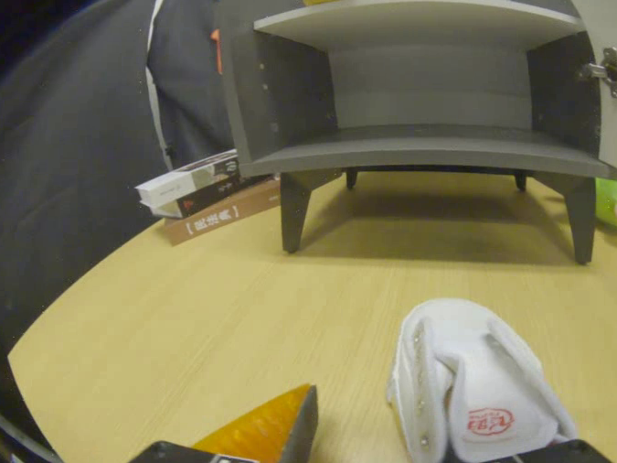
**What's the depth to the point at (250, 140)?**
11.0 inches

**Distance, the point at (384, 410) to the open shoe cabinet at (429, 76)?**
20.8 inches

**How far apart, point to point, are the point at (343, 383) and the point at (289, 127)?**
12.5 inches

**Depth reading at the open shoe cabinet at (429, 76)?**
15.9 inches

**Depth to the point at (449, 227), please.**
13.6 inches

**Guess how far the point at (289, 127) is from the lens.**
13.5 inches

